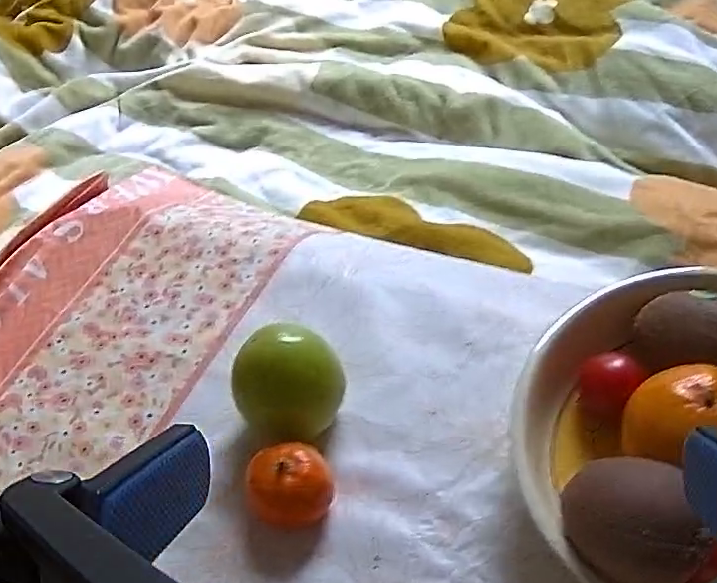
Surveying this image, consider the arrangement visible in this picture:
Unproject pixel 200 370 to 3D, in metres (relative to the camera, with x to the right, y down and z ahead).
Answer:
(-0.085, 0.042, 0.393)

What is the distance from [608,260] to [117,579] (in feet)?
2.10

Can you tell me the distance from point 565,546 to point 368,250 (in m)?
0.24

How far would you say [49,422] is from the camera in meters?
0.38

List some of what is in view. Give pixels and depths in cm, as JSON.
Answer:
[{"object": "apple", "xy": [286, 379], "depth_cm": 33.0}, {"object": "mandarin", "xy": [289, 486], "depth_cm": 30.4}, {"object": "bowl", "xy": [534, 387], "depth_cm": 32.0}, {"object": "cloth", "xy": [429, 292], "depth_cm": 41.5}]

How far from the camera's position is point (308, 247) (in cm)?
45.5

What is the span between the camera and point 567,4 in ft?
3.02

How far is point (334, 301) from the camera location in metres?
0.42

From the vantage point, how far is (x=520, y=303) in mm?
404

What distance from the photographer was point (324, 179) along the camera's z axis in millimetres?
825

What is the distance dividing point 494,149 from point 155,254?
450 mm

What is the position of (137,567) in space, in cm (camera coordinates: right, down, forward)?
(-2.5, 3.0, 7.5)

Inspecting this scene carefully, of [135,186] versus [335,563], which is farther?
[135,186]

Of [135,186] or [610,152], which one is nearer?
[135,186]

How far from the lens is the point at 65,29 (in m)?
1.07

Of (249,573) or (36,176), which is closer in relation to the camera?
(249,573)

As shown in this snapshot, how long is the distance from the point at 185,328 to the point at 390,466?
0.15 meters

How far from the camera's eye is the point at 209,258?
45.6 cm
